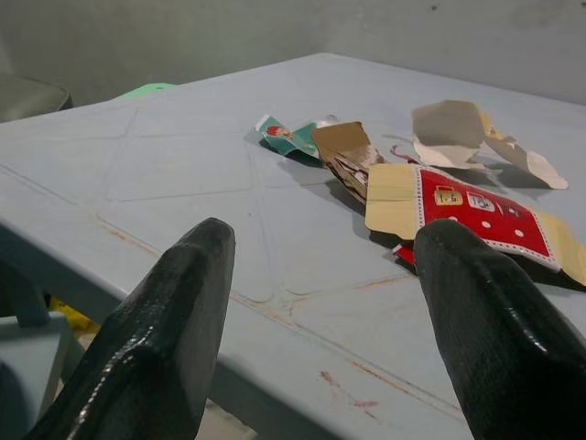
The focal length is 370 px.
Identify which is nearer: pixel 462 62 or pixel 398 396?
pixel 398 396

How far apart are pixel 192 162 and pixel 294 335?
19.4 centimetres

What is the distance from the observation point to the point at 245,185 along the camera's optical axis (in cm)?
29.4

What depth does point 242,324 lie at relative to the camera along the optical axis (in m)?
0.181

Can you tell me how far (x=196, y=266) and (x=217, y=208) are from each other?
0.195 metres

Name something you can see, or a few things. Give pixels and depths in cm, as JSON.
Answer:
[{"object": "green wrapper", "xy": [279, 135], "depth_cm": 34.8}, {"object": "pale torn carton", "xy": [458, 133], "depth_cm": 37.5}]

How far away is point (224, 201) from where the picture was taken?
0.271 meters

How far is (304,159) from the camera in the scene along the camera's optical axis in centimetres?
34.5

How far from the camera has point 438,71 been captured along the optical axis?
86.0 centimetres

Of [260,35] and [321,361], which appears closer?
[321,361]

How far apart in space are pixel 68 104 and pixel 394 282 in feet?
3.213

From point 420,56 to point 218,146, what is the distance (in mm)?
692

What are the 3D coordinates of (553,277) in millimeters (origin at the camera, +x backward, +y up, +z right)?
(-245, -41, 174)

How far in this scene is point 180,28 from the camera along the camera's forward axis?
3.268 ft

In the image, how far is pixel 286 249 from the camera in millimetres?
233

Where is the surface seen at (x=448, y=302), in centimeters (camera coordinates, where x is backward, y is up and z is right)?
(-8.2, -1.9, 3.4)

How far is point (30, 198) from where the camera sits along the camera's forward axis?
0.249 meters

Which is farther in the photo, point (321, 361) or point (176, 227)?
point (176, 227)
